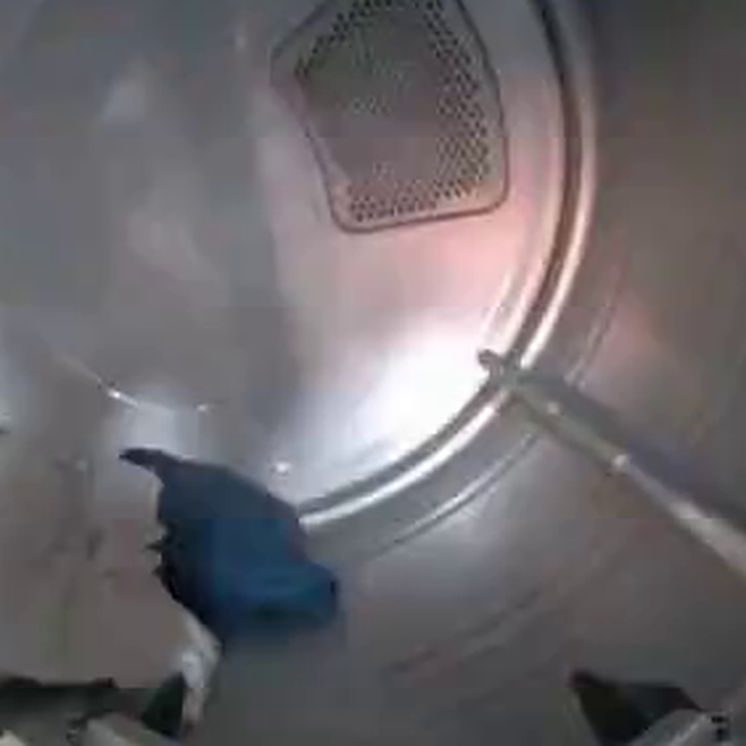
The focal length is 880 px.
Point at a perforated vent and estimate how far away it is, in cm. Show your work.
Pixel: (387, 80)
Edges: (310, 131), (485, 57)
Size in pixels = √((485 − 310)² + (131 − 57)²) = 190 px
Actual size ≈ 1.4 cm
Distance = focal length × actual size / size in pixels = 880 × 1.4 / 190 = 6.5 cm
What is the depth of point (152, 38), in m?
0.06
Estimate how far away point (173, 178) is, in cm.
6.6
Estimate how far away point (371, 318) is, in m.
0.07
